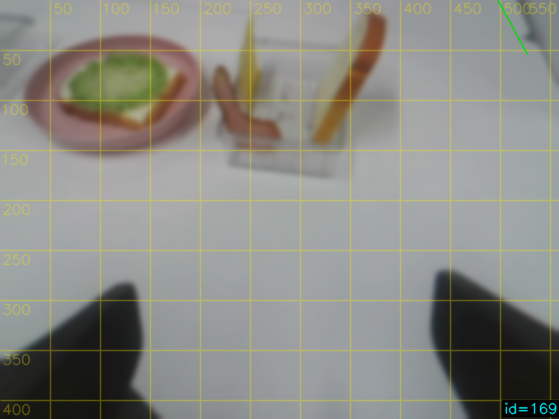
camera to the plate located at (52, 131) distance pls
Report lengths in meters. Around 0.499m
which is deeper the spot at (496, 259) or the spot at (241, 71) The spot at (241, 71)
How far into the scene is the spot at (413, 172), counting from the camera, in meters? Around 0.479m
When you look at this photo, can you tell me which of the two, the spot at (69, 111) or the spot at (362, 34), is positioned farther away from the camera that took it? The spot at (69, 111)
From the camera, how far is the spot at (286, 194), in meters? Around 0.457m
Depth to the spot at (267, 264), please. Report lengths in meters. Around 0.402m
